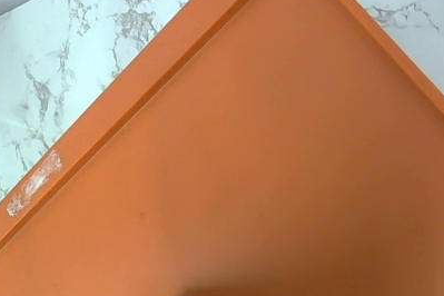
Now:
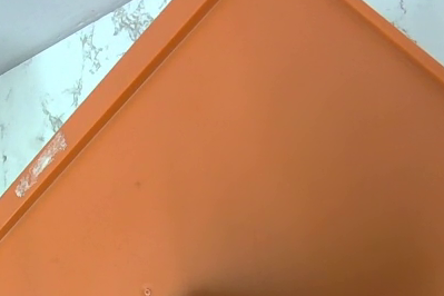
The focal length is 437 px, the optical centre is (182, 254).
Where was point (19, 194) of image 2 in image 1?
[11, 213]
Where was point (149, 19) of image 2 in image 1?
out of view
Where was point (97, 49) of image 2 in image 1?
[85, 7]
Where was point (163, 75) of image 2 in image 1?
[172, 94]
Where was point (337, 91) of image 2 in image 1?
[368, 141]
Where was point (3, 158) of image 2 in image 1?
out of view
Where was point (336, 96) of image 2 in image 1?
[367, 146]
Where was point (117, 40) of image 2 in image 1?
out of view
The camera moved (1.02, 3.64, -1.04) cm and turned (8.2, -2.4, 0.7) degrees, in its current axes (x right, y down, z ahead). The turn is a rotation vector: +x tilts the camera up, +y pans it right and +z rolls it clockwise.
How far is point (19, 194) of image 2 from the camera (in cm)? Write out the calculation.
Match in image 1: (11, 213)
Lens distortion: small
Without the rotation = (11, 213) rotated by (-8.2, 2.4, -0.7) degrees = (32, 278)
Disparity in y = 278 − 194 = 84 px
Pixels from centre = 278 − 254 = 24 px
Depth = (focal length × move down − pixels from centre × move ahead) / disparity = (437 × 3.64 − 24 × (-1.04)) / 84 = (1590.68 − (-24.96)) / 84 = 1615.64 / 84 = 19.2 cm
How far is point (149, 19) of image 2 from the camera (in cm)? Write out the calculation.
Match in image 1: out of view, so can't triangulate
Depth ≈ 35.9 cm
